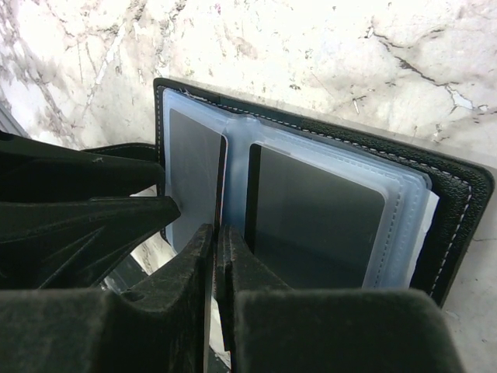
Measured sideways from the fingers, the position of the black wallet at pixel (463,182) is 6.7cm right.
